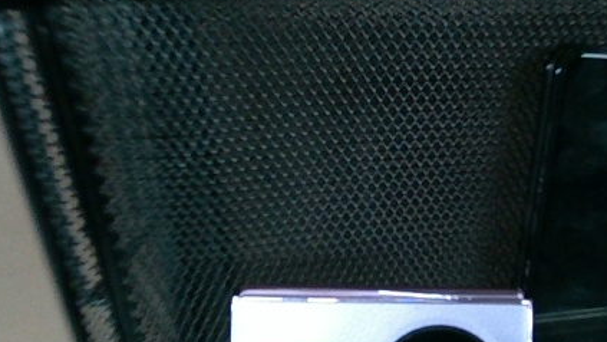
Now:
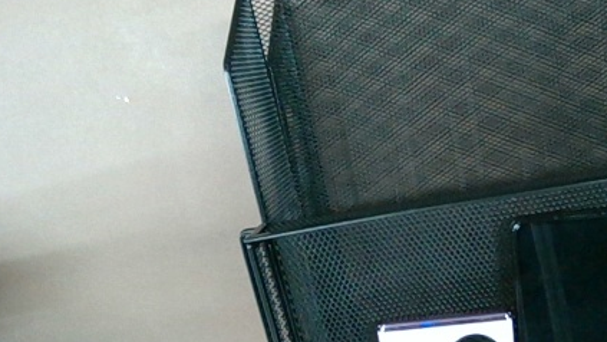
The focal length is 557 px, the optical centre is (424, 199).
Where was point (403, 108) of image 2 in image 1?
out of view
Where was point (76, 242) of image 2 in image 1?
out of view
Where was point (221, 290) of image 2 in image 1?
out of view
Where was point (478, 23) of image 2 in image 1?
out of view
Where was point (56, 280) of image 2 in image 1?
out of view
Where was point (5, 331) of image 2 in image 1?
out of view
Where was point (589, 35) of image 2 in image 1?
out of view
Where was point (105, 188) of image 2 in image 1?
out of view
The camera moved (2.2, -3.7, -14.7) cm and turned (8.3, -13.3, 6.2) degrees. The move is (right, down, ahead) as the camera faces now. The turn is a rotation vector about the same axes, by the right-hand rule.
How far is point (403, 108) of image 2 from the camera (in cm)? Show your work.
Same point in image 1: out of view, so can't triangulate
Depth: about 41.5 cm
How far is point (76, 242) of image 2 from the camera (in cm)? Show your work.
Same point in image 1: out of view, so can't triangulate
Depth: about 44.5 cm
